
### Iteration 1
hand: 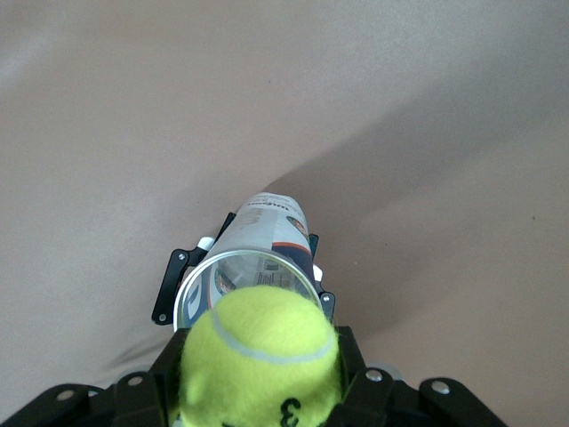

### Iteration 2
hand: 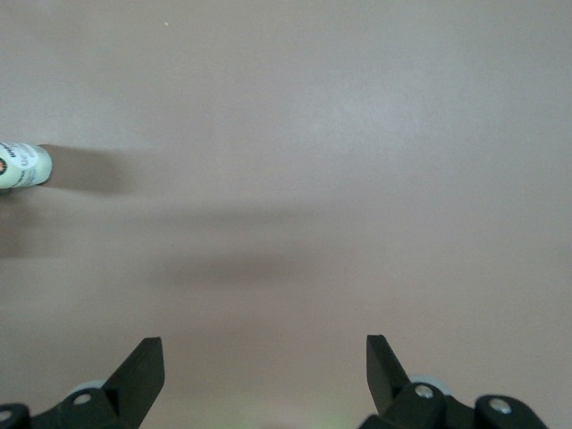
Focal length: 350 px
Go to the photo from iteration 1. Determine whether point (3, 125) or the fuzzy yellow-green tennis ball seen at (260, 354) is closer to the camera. The fuzzy yellow-green tennis ball seen at (260, 354).
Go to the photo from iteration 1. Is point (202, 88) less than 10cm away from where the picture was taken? No.
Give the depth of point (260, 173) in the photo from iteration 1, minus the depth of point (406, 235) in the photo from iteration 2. -22.6cm.
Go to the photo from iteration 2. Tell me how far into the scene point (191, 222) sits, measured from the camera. 61.3cm.
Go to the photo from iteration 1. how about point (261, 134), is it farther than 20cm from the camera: Yes.
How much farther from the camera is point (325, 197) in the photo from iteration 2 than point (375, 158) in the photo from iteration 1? 23.5cm.
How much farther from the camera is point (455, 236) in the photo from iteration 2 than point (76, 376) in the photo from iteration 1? 14.0cm.
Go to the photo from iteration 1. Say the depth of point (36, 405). 9.8cm.
